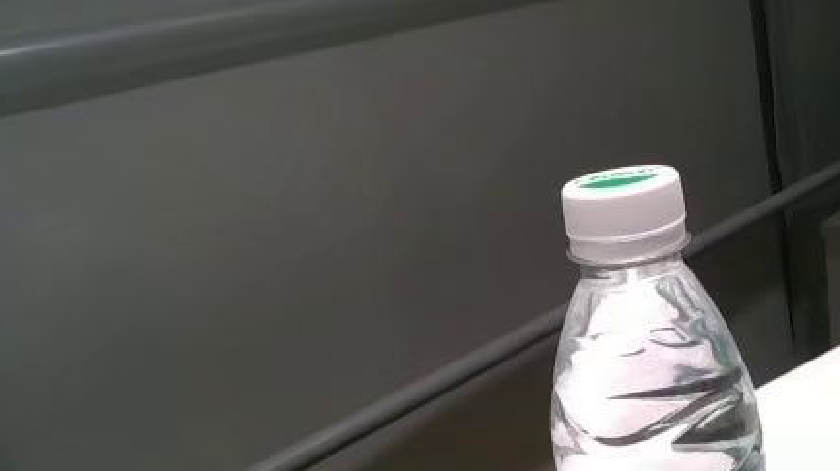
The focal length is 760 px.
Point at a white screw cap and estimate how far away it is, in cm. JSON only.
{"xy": [623, 216], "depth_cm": 19.0}
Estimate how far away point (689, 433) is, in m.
0.195
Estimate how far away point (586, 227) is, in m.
0.194
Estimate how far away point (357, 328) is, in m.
0.895
